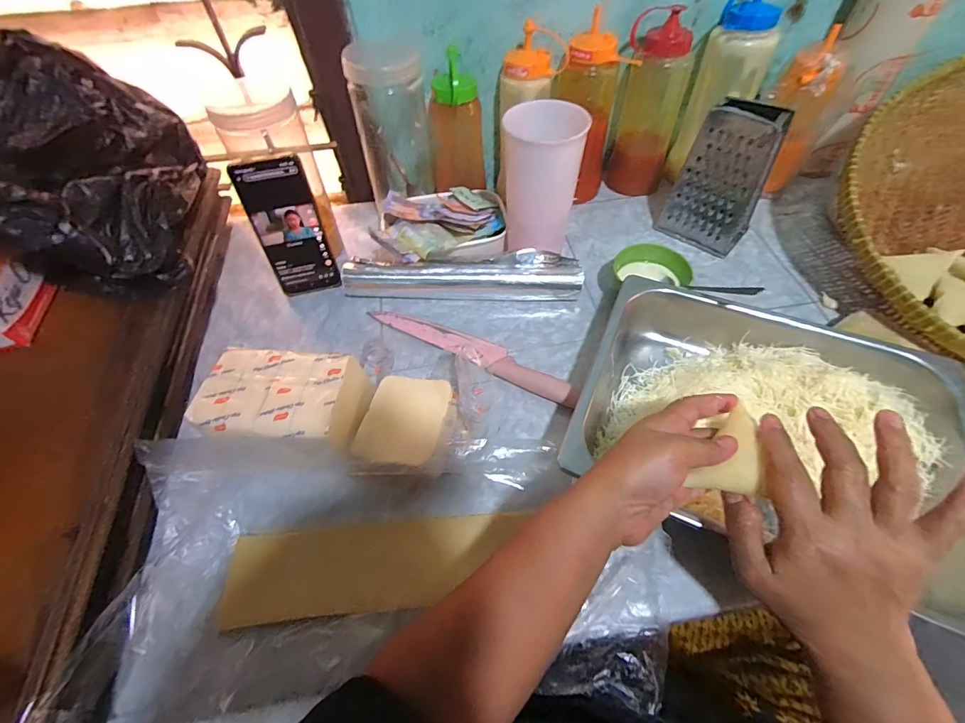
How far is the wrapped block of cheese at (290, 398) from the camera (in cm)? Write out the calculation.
Edges: (201, 385), (369, 404)
Real size across the line of sight ≈ 16.8 cm
Size in pixels = √((369 - 201)² + (404 - 385)²) = 169 px
Focal length ≈ 420 px
Depth = focal length · real size / size in pixels = 420 · 16.8 / 169 = 41.8 cm
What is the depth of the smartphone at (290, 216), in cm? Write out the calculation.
Edges: (261, 159), (310, 291)
Real size across the line of sight ≈ 17.1 cm
Size in pixels = √((310 - 261)² + (291 - 159)²) = 141 px
Depth = focal length · real size / size in pixels = 420 · 17.1 / 141 = 50.9 cm
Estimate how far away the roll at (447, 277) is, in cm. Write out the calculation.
Edges: (341, 274), (584, 274)
Real size across the line of sight ≈ 31.2 cm
Size in pixels = 584 - 341 = 243 px
Depth = focal length · real size / size in pixels = 420 · 31.2 / 243 = 53.9 cm
